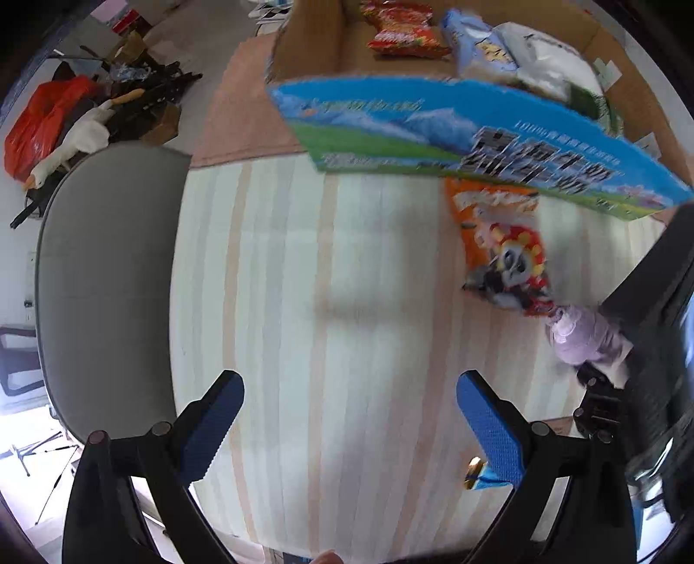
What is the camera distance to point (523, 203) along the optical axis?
173mm

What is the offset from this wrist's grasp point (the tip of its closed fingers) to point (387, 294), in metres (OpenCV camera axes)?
(0.030, -0.034, 0.062)

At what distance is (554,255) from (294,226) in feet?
0.70

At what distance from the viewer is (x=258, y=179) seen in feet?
0.69

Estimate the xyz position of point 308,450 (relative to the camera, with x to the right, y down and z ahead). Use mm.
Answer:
(-34, 135, 201)

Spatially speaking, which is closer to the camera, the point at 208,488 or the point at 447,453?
the point at 447,453

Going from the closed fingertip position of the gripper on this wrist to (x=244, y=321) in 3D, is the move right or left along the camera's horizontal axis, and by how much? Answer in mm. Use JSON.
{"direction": "left", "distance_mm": 85}

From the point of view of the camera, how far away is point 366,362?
19.5cm

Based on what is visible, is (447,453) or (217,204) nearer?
(447,453)

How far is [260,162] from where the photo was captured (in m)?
0.21

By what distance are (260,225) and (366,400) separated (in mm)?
163

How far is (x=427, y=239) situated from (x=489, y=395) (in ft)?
0.43

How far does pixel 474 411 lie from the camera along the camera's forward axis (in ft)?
0.28

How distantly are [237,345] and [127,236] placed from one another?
16.3 cm

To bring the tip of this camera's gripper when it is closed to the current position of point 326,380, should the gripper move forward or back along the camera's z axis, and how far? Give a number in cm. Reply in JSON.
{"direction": "forward", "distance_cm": 6.8}

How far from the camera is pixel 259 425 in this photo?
20.8cm

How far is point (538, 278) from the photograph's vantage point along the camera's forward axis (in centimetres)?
17.2

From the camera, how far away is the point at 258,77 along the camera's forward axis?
214 millimetres

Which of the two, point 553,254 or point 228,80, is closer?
point 553,254

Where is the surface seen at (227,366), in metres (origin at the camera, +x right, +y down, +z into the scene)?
(-0.105, 0.064, 0.212)

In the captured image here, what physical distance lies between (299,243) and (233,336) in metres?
0.10

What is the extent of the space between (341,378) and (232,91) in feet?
1.05

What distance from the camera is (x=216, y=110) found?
22.0 centimetres

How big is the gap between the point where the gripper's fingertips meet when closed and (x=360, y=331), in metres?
0.07

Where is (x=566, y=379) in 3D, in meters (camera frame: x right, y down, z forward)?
(0.193, 0.076, 0.167)
